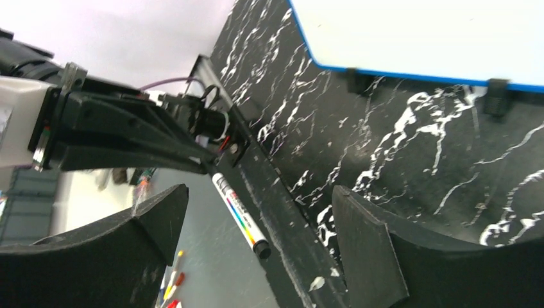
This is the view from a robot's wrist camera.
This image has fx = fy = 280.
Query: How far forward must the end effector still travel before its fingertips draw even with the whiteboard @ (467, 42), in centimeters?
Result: 13.0
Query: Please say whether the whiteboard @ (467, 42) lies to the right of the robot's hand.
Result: Yes
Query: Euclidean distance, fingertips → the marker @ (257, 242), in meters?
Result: 0.046
